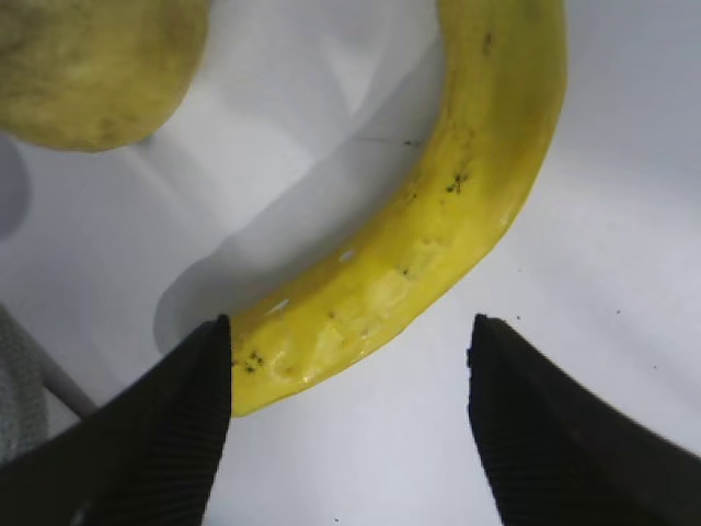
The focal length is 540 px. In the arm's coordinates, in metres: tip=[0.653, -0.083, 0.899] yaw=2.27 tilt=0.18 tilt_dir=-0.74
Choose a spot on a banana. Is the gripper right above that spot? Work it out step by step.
Banana: pixel (438, 219)
Spot straight below the gripper: (372, 261)
Error right in the picture ≈ 0.019 m
Error up in the picture ≈ 0.016 m
Picture right, in the arm's axes = (cos(yaw), sin(yaw)) = (cos(2.27), sin(2.27)) = (-0.644, 0.765)
Picture up, in the arm's axes = (-sin(yaw), cos(yaw)) = (-0.765, -0.644)
Move = error right · picture right + error up · picture up = 0.019 · (-0.644, 0.765) + 0.016 · (-0.765, -0.644) = (-0.024, 0.004) m
Target = tip + move = (0.653, -0.083) + (-0.024, 0.004) = (0.629, -0.079) m
Distance to move = √((-0.024)² + 0.004²) = 0.024 m
Lined up (within 0.02 m)? 0.024 ≥ 0.02, so no
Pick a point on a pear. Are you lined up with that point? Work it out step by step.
Pear: pixel (100, 66)
Spot straight below the gripper: (372, 261)
Error right in the picture ≈ -0.066 m
Error up in the picture ≈ 0.057 m
Picture right, in the arm's axes = (cos(yaw), sin(yaw)) = (cos(2.27), sin(2.27)) = (-0.644, 0.765)
Picture up, in the arm's axes = (-sin(yaw), cos(yaw)) = (-0.765, -0.644)
Move = error right · picture right + error up · picture up = -0.066 · (-0.644, 0.765) + 0.057 · (-0.765, -0.644) = (-0.001, -0.087) m
Target = tip + move = (0.653, -0.083) + (-0.001, -0.087) = (0.652, -0.170) m
Distance to move = √((-0.001)² + (-0.087)²) = 0.087 m
Lined up (within 0.02 m)? 0.087 ≥ 0.02, so no
